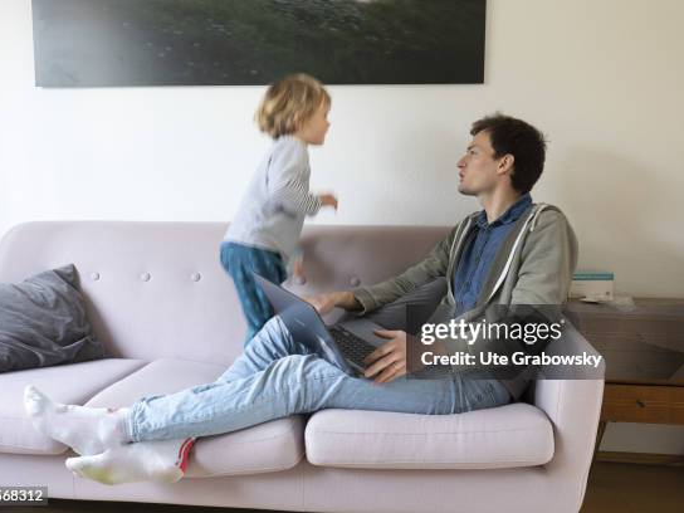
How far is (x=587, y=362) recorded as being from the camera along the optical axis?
1.51 metres

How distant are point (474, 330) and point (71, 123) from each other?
172cm

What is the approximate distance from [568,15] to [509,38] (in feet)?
0.67

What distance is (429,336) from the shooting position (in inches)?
65.5

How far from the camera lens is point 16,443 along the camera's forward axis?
63.9 inches

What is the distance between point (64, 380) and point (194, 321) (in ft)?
1.46

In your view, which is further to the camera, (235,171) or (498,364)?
(235,171)

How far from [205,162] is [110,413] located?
1.12 m

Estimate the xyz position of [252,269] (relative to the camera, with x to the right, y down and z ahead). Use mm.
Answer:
(-266, 39, 1952)

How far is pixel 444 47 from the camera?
224 cm

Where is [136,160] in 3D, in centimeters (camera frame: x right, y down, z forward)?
(-77, -36, 245)

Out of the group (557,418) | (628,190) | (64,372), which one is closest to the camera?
(557,418)

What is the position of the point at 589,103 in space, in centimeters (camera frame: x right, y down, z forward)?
(84, -52, 225)

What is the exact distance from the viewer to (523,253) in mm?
1675

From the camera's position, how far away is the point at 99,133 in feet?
8.05

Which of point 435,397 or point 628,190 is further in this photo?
point 628,190

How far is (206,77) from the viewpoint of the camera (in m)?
2.35

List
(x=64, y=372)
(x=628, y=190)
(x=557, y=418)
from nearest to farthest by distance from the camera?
(x=557, y=418), (x=64, y=372), (x=628, y=190)

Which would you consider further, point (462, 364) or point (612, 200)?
point (612, 200)

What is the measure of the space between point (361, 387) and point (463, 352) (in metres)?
0.26

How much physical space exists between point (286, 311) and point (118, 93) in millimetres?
1259

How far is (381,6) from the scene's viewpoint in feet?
7.36

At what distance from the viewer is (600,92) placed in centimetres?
224
